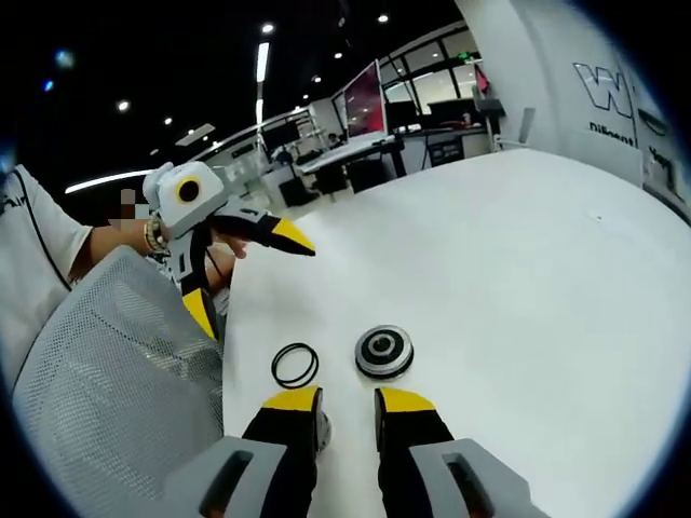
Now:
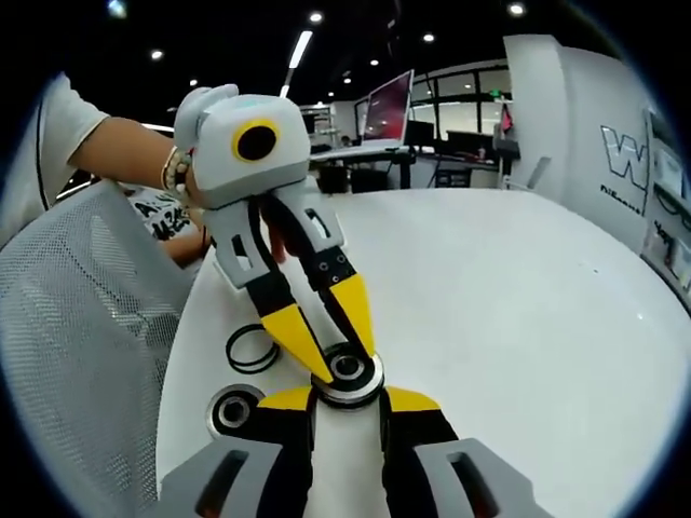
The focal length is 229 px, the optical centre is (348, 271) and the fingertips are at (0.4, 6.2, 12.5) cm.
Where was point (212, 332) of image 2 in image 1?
[256, 358]
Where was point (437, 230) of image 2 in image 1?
[437, 213]
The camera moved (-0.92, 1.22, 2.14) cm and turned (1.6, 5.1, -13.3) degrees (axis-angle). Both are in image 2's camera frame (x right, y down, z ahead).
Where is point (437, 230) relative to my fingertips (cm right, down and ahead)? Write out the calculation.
Match in image 1: (437, 213)
Lens distortion: too large to triangulate
Depth by eye ≈ 32.5 cm
Right of the camera ≈ 13.5 cm
Down from the camera ≈ -6.3 cm
Offset = (right, down, depth) - fingertips = (13.5, -6.3, 32.5) - (0.4, 6.2, 12.5) = (13.1, -12.5, 20.0) cm
Between the fingers? no
